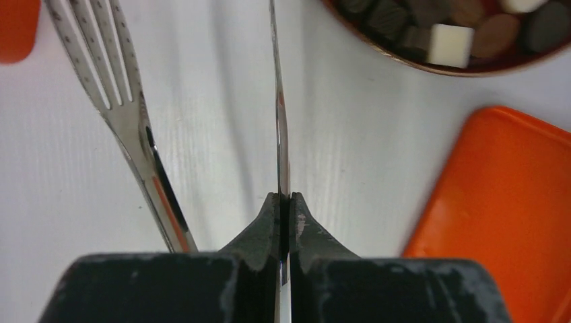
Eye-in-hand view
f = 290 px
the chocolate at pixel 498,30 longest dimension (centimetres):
3.8
